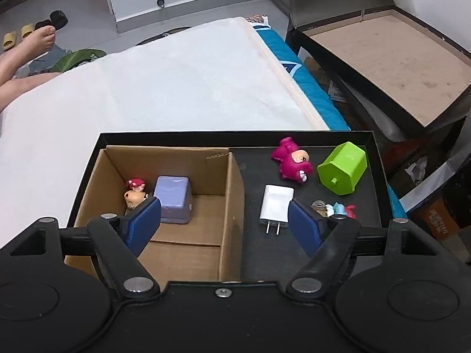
To get to the black tray at pixel (379, 172), must the white charger plug move right or left in the picture? Right.
From the camera's view, compared with the purple cube toy at pixel (173, 199), is the black tray at pixel (379, 172) right or left? Right.
Is the magenta monster toy at pixel (294, 163) too wide to fit in the gripper, which opens to 4.4 inches? Return a boolean. False
For the magenta monster toy at pixel (294, 163) to end up at the purple cube toy at pixel (173, 199), does it shift right or left? Left.
quick one: does the green house-shaped block at pixel (344, 168) move right or left to get to the purple cube toy at pixel (173, 199)? Left.
